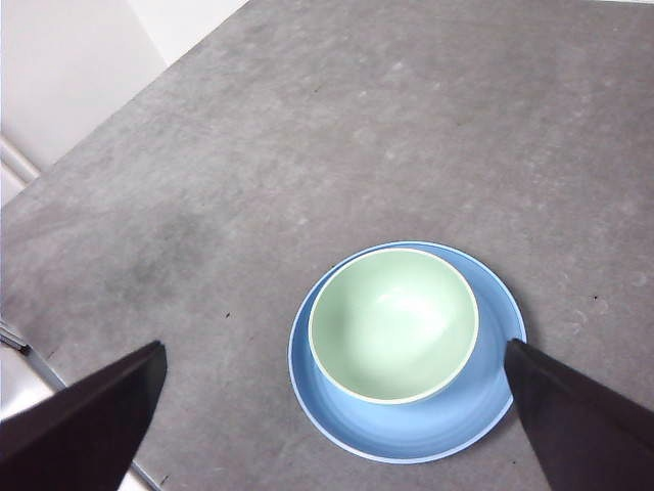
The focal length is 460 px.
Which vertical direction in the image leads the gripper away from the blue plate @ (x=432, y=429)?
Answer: up
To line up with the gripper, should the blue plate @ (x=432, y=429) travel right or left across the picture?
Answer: left
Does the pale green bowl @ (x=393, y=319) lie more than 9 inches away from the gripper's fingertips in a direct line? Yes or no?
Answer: Yes.
